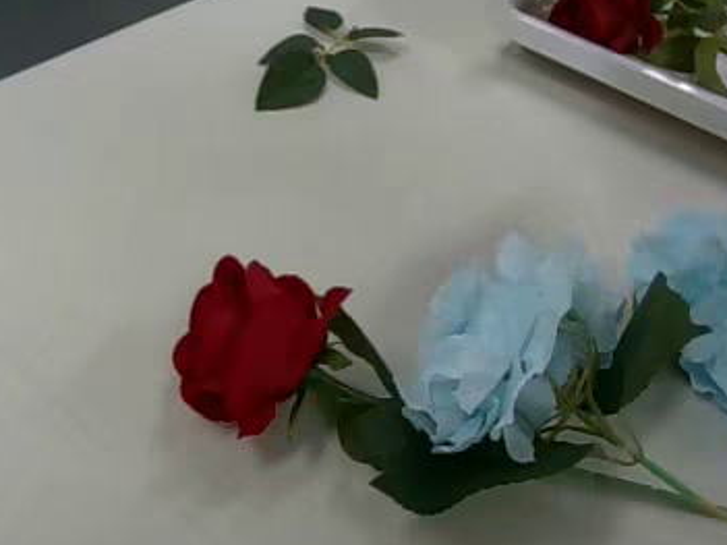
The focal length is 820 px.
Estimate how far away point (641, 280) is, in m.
0.468
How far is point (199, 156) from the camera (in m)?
0.545
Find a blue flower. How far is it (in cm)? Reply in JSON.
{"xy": [483, 353], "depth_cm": 34.3}
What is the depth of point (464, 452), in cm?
35.8
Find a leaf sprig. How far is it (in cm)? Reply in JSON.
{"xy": [297, 67], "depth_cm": 62.1}
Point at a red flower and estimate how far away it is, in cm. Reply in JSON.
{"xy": [243, 345], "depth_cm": 36.7}
